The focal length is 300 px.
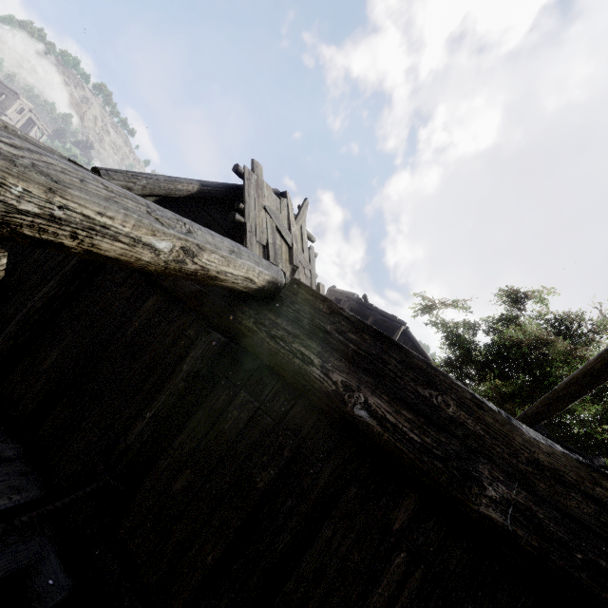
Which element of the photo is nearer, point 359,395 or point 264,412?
point 359,395

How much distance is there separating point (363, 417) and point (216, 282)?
61.9 inches

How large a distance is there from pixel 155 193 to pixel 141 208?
5.46m

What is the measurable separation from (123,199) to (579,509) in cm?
328

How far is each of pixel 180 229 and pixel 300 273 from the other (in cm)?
695

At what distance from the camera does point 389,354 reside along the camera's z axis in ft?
8.53

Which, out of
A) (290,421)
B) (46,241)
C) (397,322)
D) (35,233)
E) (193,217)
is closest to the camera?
(35,233)

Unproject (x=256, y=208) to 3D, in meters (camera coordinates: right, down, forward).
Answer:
(-1.18, -2.40, 7.64)

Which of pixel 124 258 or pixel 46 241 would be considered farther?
pixel 124 258

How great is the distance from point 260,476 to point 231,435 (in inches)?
16.7

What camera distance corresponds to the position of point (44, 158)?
125cm

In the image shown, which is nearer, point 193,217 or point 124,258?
point 124,258

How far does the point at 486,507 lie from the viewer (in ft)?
6.58

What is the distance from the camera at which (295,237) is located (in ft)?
30.0

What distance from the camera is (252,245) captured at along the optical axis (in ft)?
23.1

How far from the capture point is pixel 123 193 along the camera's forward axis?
5.20 ft

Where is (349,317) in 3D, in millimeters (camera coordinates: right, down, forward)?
(412, 126, 2775)

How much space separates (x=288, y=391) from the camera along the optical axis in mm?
2701

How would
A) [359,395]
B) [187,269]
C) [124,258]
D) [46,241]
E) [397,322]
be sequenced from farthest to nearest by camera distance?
[397,322] > [359,395] > [187,269] > [124,258] > [46,241]

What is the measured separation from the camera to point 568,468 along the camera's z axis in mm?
2033

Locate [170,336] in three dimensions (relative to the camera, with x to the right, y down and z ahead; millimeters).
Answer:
(-1389, 341, 3164)

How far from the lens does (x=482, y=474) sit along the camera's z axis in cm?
210

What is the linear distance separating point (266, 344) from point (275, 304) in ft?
1.38
